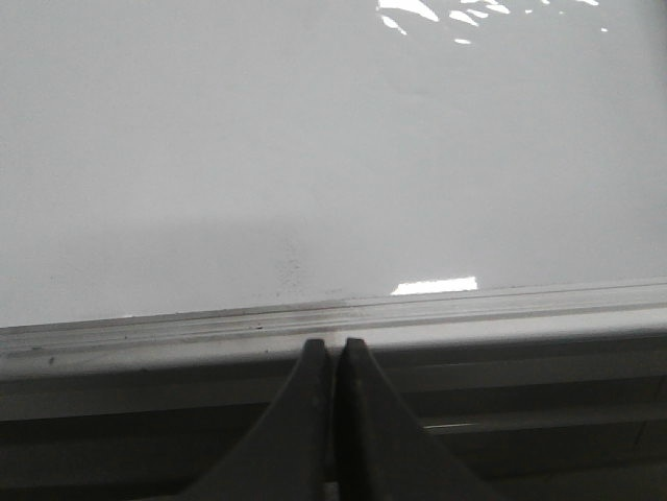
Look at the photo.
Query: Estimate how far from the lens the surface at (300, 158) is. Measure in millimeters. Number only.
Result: 196
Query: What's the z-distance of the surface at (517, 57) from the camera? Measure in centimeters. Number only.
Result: 19.3
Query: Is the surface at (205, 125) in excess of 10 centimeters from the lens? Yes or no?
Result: Yes
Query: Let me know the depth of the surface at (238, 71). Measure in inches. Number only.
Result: 7.8
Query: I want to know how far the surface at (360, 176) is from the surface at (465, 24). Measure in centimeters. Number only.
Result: 7.0
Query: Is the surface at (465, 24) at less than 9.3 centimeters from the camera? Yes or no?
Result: No
